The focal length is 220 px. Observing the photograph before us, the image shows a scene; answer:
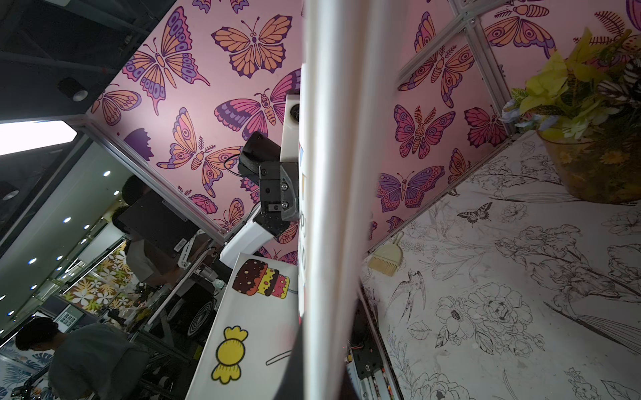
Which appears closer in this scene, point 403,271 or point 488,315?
point 488,315

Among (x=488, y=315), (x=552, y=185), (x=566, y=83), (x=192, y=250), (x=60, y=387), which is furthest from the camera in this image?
(x=60, y=387)

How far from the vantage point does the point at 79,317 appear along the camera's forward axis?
2506 mm

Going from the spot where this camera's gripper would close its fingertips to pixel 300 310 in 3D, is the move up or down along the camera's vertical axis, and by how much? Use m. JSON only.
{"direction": "down", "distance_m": 0.031}

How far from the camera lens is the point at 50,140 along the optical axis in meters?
0.52

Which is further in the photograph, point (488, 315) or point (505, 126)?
point (505, 126)

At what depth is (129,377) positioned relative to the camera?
197.6 cm

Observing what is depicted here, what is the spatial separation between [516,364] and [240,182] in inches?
31.34

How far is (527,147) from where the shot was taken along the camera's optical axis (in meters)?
0.67

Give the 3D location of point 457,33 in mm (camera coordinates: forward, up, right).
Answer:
(671, 453, 426)

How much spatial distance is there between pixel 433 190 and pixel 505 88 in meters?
0.36

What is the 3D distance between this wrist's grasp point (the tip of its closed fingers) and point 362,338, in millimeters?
620

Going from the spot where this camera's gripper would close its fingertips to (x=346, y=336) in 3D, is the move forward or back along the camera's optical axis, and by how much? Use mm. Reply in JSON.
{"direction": "back", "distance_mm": 38}

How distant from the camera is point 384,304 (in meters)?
0.66

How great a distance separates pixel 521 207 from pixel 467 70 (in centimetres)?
42.5

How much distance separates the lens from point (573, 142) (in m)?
0.43

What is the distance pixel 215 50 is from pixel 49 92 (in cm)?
271.7

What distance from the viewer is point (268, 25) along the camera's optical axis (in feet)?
2.08

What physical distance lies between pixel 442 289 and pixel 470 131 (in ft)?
1.73

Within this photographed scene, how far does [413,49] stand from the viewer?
2.216 feet

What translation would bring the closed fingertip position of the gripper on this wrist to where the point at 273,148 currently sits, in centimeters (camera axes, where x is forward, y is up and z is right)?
(24.9, 12.0, -6.4)

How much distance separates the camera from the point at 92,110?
66.6cm

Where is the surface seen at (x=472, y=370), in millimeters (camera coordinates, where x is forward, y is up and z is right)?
(432, -313, 303)

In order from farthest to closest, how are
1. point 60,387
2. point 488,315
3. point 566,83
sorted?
point 60,387
point 488,315
point 566,83

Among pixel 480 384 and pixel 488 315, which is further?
pixel 488 315

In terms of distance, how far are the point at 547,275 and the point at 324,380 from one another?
1.994 ft

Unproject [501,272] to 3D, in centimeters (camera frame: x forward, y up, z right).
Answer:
(50.5, -16.0, 42.0)
